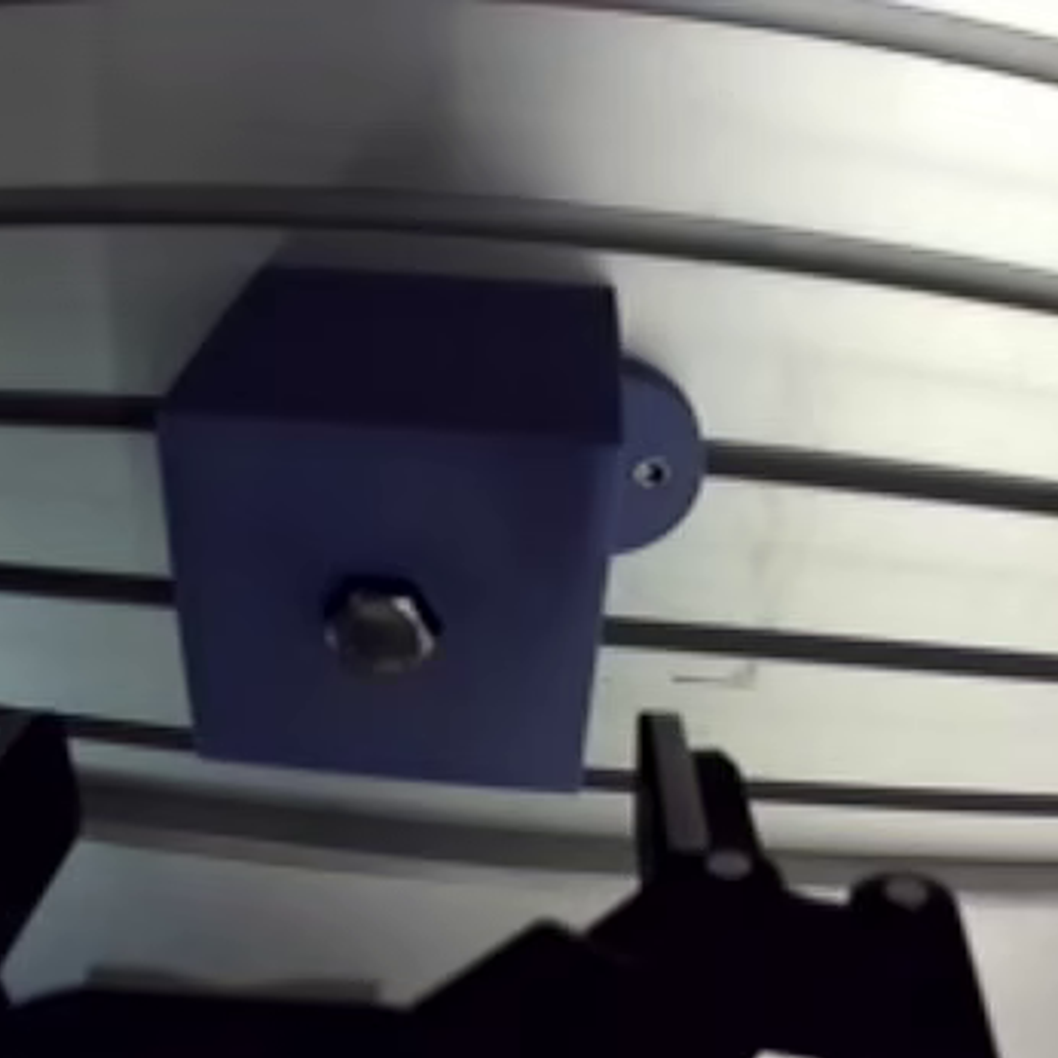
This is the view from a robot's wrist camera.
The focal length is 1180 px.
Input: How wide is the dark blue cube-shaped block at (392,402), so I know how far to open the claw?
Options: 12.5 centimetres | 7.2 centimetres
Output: 7.2 centimetres
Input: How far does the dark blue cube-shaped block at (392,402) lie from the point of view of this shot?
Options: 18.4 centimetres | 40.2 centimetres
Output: 18.4 centimetres
